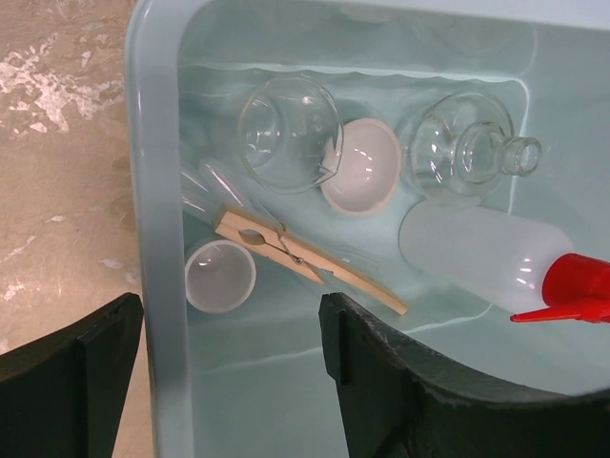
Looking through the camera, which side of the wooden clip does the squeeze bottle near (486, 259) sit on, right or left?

right

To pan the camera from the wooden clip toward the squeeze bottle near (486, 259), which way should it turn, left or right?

right

